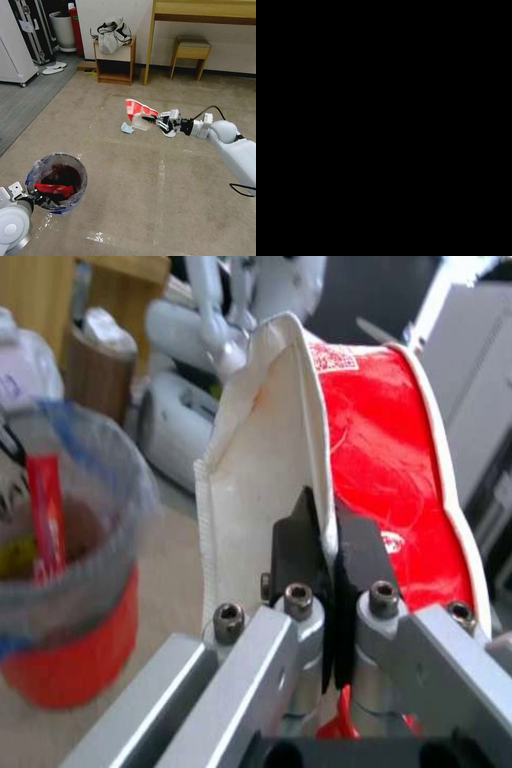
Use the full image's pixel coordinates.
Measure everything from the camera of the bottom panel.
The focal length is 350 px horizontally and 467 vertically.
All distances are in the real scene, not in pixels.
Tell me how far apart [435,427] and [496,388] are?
5.438ft

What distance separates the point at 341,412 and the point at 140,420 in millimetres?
1253

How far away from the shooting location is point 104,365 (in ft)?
4.015

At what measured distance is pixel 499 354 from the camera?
1381 millimetres

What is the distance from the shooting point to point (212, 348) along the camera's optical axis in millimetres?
1093

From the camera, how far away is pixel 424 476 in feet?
0.490

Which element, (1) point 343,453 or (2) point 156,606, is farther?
(2) point 156,606

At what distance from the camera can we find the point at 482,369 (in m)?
1.401

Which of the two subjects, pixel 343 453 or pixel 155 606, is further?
pixel 155 606

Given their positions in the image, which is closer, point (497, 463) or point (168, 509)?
point (168, 509)

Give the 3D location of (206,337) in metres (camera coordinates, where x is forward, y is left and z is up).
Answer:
(1.083, 0.149, 0.404)

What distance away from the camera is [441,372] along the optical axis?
156.9 cm

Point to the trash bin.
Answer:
(66,655)

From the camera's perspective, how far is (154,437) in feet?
4.105

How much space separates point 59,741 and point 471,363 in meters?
1.662

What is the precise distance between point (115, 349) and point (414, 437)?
4.177 feet

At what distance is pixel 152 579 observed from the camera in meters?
0.933

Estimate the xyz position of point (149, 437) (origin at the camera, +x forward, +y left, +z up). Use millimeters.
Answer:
(1267, 373, 198)
